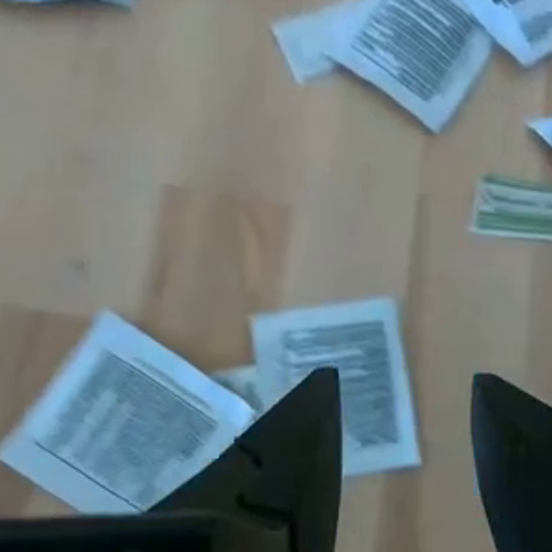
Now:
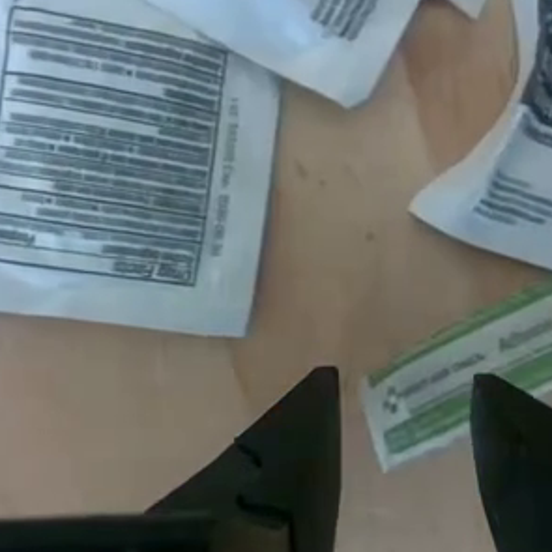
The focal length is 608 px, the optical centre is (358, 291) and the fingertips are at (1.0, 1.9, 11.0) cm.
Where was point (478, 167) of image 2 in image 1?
out of view
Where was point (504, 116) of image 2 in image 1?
out of view
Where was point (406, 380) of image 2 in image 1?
[497, 191]
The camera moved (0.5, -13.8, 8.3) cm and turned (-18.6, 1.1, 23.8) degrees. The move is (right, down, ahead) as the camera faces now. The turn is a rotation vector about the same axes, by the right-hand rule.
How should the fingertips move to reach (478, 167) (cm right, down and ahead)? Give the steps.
Match in image 1: out of view, so can't triangulate
Estimated depth ≈ 11.4 cm
Right of the camera = (x - centre x) · depth / focal length = (478 - 358) · 11.4 / 608 = 2.2 cm
Down from the camera = (y - centre y) · depth / focal length = (167 - 291) · 11.4 / 608 = -2.3 cm
From the fingertips = (right, down, depth) - fingertips = (2.2, -2.3, 11.4) - (1.0, 1.9, 11.0) = (1.2, -4.2, 0.4) cm
Between the fingers? no
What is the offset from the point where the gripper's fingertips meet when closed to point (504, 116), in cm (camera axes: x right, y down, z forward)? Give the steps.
Match in image 1: out of view, so can't triangulate
Estimated depth ≈ 11.4 cm
Right of the camera = (x - centre x) · depth / focal length = (504 - 358) · 11.4 / 608 = 2.7 cm
Down from the camera = (y - centre y) · depth / focal length = (116 - 291) · 11.4 / 608 = -3.3 cm
From the fingertips = (right, down, depth) - fingertips = (2.7, -3.3, 11.4) - (1.0, 1.9, 11.0) = (1.7, -5.2, 0.4) cm
Between the fingers? no
